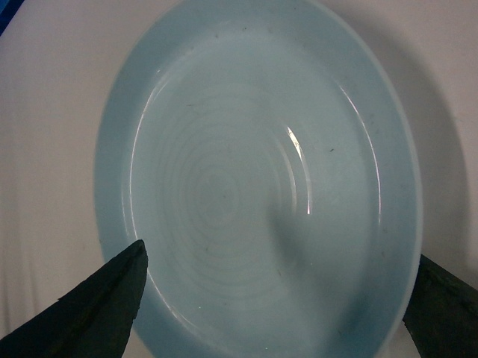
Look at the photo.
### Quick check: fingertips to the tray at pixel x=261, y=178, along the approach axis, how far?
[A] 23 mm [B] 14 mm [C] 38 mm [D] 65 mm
[C] 38 mm

